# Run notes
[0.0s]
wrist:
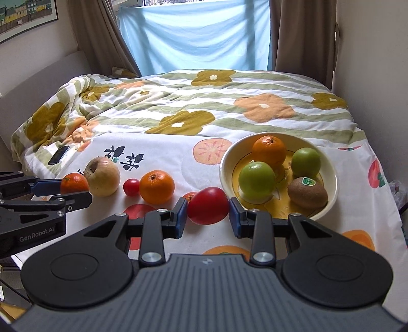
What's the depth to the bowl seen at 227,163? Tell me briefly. 0.314 meters.
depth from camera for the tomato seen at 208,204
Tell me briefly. Somewhere near 0.127 meters.
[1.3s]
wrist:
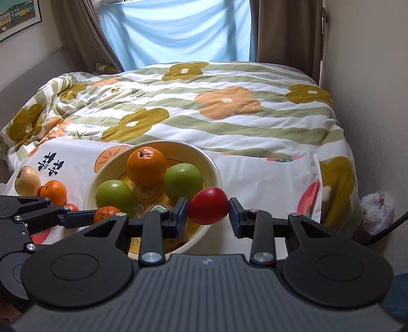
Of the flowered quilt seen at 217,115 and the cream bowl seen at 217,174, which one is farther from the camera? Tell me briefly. The flowered quilt, it's more distant.
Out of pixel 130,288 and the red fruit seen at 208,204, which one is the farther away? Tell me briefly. I think the red fruit seen at 208,204.
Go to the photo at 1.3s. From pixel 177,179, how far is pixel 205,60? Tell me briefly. 1.446 meters
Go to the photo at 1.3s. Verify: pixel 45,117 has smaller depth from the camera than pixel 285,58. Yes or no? yes
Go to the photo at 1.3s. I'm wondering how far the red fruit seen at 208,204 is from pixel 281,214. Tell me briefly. Estimated: 0.145 meters.
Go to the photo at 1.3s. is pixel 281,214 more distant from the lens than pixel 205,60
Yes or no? no
